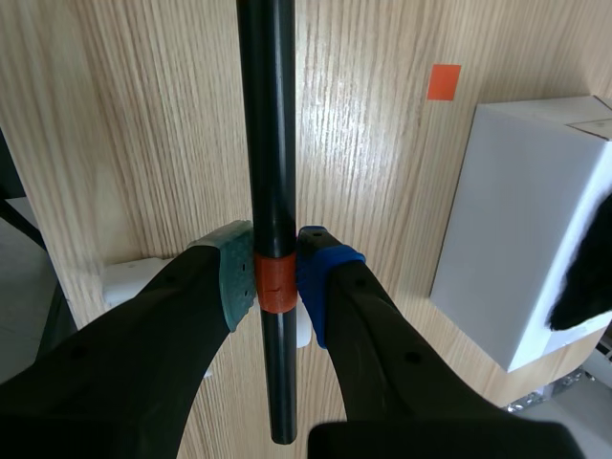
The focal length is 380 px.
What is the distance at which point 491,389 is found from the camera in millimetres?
463

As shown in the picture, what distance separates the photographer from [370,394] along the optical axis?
2.70 inches

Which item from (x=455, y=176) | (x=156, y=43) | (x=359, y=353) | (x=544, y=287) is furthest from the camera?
(x=455, y=176)

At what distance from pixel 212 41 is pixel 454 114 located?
5.64 inches

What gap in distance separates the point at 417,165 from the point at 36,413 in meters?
0.21

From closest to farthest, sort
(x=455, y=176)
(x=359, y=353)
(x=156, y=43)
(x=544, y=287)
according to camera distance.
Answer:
(x=359, y=353)
(x=156, y=43)
(x=544, y=287)
(x=455, y=176)

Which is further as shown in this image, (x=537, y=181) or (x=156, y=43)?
(x=537, y=181)

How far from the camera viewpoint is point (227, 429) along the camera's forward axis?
0.28 meters

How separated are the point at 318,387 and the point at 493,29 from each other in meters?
0.28

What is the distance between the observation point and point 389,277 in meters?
0.27

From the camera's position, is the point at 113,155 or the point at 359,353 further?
the point at 113,155

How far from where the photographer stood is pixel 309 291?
10.1 centimetres

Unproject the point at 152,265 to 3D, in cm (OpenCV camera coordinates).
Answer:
(-7.6, 1.8, 17.8)

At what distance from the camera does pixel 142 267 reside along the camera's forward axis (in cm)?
17.5

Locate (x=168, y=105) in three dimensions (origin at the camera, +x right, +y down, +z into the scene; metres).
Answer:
(-0.060, -0.051, 0.156)

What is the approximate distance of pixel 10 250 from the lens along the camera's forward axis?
0.75 m

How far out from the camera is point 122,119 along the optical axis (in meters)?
0.15

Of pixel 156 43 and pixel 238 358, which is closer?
pixel 156 43

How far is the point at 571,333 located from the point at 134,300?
11.11 inches

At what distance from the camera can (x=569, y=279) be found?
20.8 centimetres

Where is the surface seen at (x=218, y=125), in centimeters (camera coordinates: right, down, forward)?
(-4.2, -4.6, 16.9)

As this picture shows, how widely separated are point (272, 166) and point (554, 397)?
8.832ft

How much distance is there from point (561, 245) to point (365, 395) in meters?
0.17
